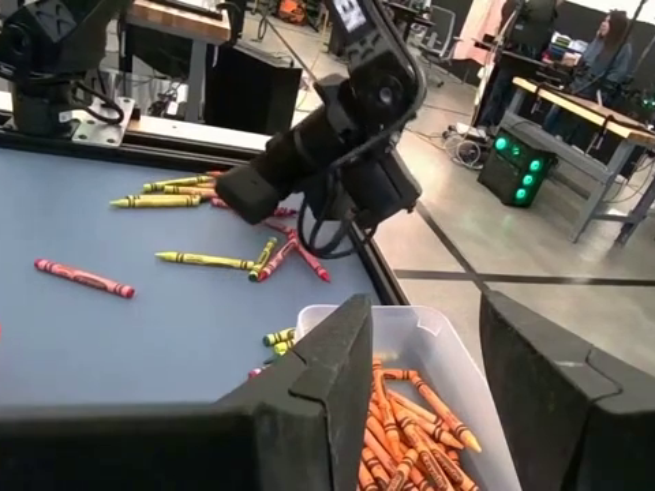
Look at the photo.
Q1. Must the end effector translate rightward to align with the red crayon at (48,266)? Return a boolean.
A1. false

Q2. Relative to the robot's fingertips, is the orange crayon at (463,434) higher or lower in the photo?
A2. lower

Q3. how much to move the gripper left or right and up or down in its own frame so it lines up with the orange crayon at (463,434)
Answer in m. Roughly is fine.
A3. right 0.05 m, then down 0.19 m

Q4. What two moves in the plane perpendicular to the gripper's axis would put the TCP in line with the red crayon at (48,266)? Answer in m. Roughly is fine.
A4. left 0.29 m, then down 0.09 m

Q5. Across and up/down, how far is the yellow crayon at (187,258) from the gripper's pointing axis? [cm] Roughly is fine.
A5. left 20 cm, then down 11 cm

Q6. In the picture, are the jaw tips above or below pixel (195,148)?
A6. below

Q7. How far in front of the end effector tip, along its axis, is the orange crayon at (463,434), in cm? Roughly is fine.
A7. 15 cm

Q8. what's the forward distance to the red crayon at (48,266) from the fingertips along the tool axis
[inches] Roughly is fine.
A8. 9 in

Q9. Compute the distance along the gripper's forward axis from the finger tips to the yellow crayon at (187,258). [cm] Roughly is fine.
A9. 30 cm

